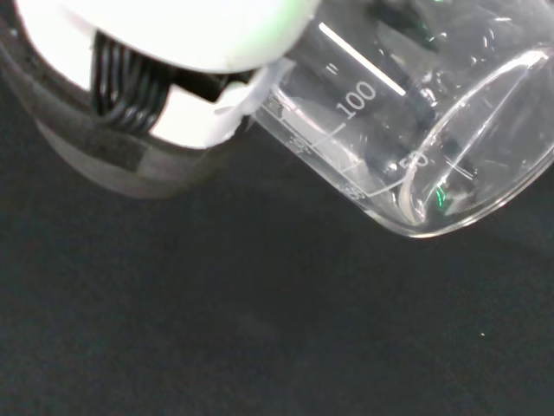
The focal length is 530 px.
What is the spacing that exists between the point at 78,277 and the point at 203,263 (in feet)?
0.19

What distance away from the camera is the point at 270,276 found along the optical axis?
9.71 inches

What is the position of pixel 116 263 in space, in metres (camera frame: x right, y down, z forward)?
(-0.077, 0.026, 0.250)

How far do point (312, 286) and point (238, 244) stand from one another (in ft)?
0.13

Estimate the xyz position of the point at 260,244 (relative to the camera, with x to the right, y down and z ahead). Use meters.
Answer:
(-0.009, 0.017, 0.250)

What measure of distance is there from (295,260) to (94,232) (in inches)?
3.80

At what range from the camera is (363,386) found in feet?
0.77

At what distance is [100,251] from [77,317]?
0.03m

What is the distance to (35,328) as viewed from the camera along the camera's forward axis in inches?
9.60

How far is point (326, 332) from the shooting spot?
24.0cm

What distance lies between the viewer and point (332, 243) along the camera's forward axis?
0.25 m

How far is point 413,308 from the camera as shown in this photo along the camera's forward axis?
9.52 inches

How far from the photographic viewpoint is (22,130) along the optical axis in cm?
26.5

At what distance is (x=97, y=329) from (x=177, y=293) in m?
0.04

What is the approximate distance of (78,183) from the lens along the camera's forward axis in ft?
0.85

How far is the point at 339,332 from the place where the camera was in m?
0.24

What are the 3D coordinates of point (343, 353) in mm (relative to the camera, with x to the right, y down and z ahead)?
(29, 65, 238)
